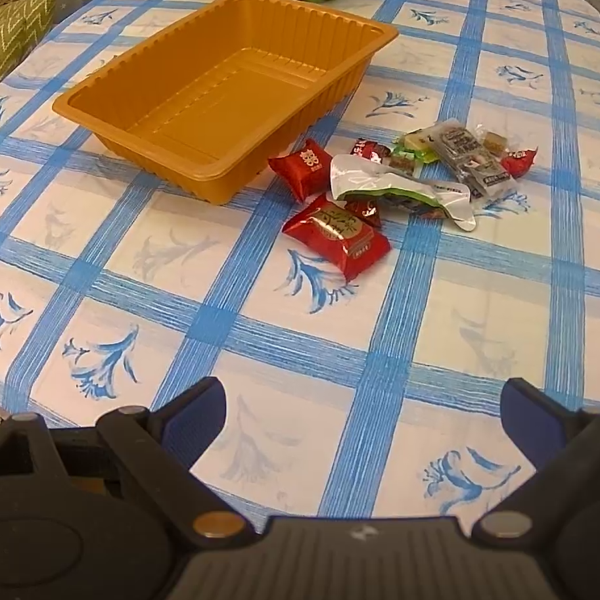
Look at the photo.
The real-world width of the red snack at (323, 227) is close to 35 mm.
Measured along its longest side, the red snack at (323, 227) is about 62 mm.
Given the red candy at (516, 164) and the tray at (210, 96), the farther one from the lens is the tray.
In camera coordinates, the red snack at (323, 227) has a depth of 333 mm.
